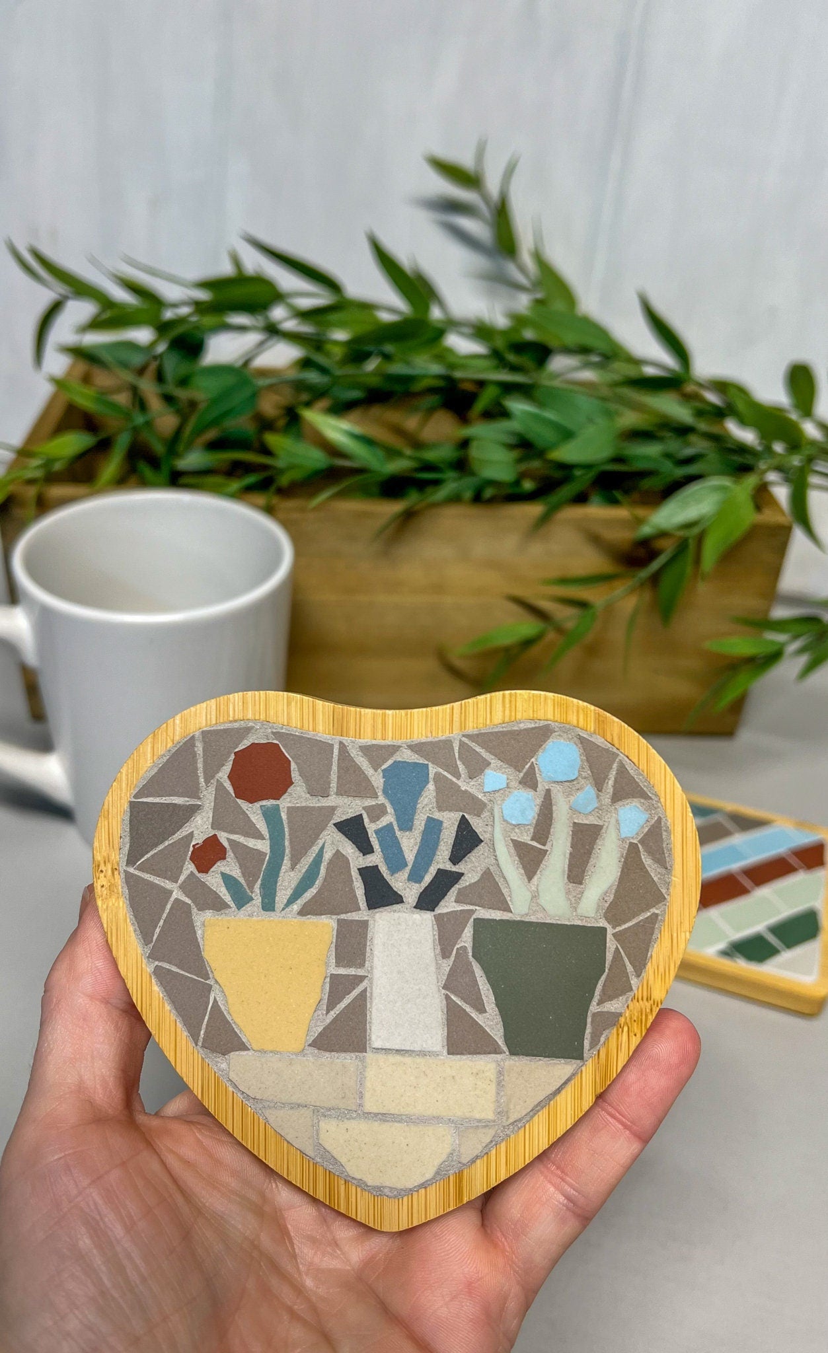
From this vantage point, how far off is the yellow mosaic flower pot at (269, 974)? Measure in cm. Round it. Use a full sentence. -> In camera coordinates, the yellow mosaic flower pot at (269, 974) has a depth of 30 centimeters.
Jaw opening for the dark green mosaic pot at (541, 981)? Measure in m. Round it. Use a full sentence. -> The span of the dark green mosaic pot at (541, 981) from edge to edge is 0.02 meters.
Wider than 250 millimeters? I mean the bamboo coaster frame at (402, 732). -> No
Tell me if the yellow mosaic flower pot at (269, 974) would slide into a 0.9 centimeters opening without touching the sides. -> No
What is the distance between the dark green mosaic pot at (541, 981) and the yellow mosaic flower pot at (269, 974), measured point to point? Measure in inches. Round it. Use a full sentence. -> The distance separating the dark green mosaic pot at (541, 981) and the yellow mosaic flower pot at (269, 974) is roughly 2 inches.
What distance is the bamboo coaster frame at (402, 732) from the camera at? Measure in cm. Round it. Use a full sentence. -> Along the camera's viewing axis, the bamboo coaster frame at (402, 732) is 31 centimeters out.
